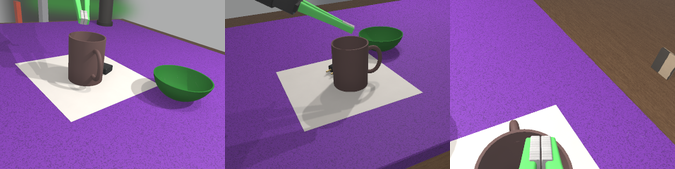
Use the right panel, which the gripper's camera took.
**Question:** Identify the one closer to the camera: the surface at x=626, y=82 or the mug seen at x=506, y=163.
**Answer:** mug seen at x=506, y=163

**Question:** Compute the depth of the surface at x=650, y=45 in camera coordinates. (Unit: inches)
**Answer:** 93.4

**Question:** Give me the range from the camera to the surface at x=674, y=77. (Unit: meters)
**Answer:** 2.017

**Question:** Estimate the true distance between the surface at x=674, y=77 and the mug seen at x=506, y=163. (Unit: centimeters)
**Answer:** 207.3

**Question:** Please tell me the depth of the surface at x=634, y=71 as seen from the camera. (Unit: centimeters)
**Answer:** 199.8

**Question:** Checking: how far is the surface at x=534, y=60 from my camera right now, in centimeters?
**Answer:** 46.2

